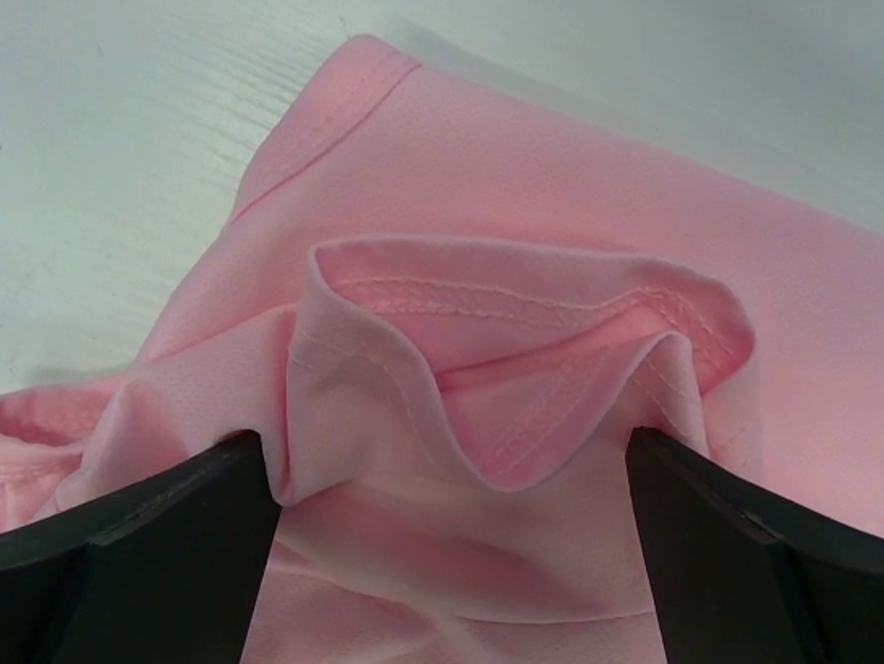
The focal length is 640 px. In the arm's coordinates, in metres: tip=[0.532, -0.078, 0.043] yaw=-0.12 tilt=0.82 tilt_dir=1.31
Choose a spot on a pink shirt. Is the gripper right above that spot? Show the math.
Pink shirt: pixel (779, 342)
Going straight down, the gripper lands at: (457, 440)
Error right in the image ≈ 0.087 m
Error up in the image ≈ 0.024 m
Image right, in the arm's axes = (cos(yaw), sin(yaw)) = (cos(-0.12), sin(-0.12)) = (0.993, -0.120)
Image up, in the arm's axes = (-sin(yaw), cos(yaw)) = (0.120, 0.993)
Move = error right × image right + error up × image up = 0.087 × (0.993, -0.120) + 0.024 × (0.120, 0.993) = (0.089, 0.013) m
Goal = tip + move = (0.532, -0.078) + (0.089, 0.013) = (0.621, -0.065) m
Length of the move = √(0.089² + 0.013²) = 0.090 m
Lined up (within 0.02 m)? 0.090 ≥ 0.02, so no
